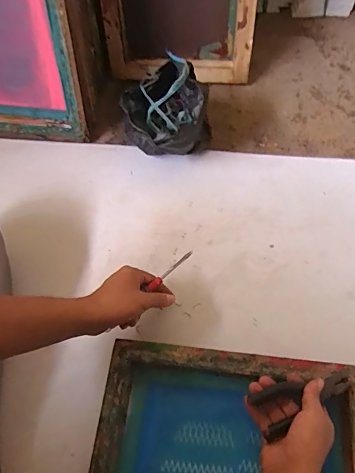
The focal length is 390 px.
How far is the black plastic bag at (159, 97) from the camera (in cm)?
73.7
